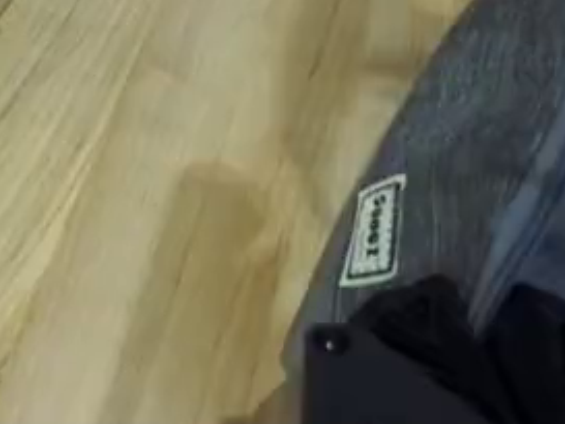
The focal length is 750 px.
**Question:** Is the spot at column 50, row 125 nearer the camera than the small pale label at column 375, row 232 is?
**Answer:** nope

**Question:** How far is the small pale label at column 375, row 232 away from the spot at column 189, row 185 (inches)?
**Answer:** 3

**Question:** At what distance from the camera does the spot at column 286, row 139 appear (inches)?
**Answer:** 12

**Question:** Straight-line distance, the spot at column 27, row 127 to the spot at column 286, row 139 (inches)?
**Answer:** 4

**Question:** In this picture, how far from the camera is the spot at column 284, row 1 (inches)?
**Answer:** 14

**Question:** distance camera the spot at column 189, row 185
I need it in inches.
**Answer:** 11

